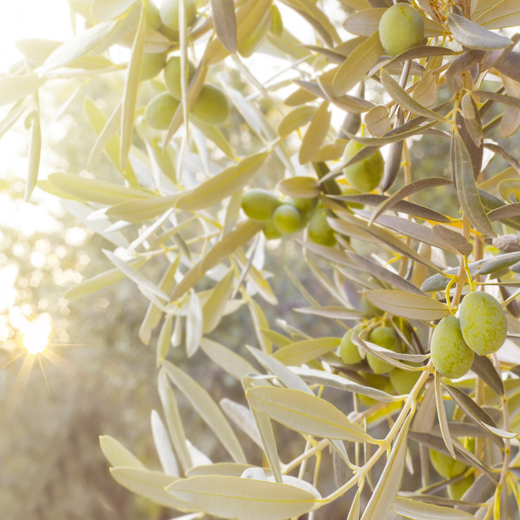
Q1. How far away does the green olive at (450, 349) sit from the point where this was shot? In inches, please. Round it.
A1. 10in

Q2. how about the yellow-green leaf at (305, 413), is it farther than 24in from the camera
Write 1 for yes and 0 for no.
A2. 0

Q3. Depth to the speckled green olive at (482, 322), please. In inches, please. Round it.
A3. 9in

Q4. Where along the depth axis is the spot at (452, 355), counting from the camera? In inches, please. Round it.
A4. 10in

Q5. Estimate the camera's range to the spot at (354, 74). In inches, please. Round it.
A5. 10in

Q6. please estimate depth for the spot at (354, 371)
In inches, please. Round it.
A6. 14in

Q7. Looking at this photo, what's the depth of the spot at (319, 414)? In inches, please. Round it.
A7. 10in

